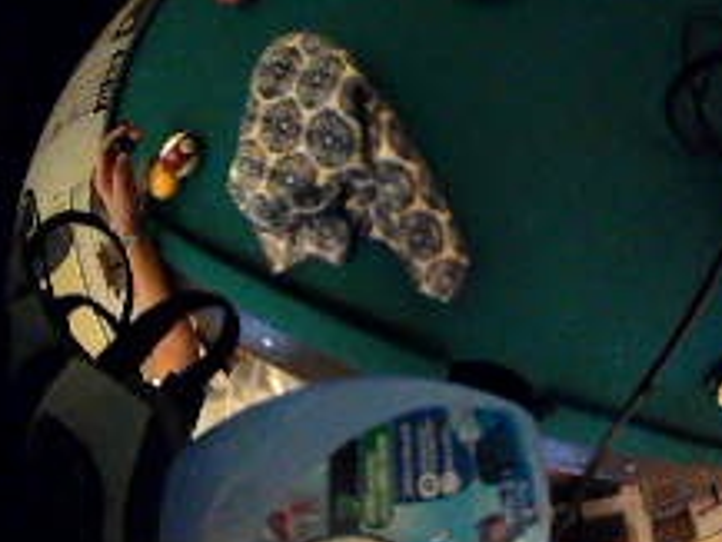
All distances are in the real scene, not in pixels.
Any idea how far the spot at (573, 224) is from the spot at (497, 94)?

About 11.7 cm.

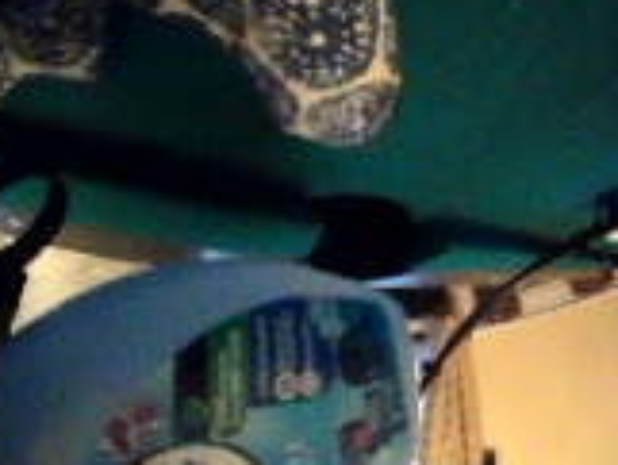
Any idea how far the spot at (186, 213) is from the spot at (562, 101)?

About 22.6 cm.

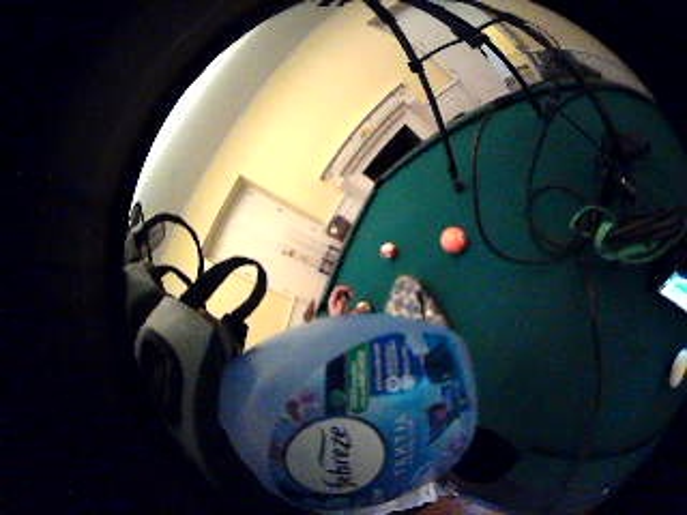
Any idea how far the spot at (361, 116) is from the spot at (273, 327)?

About 351.4 cm.

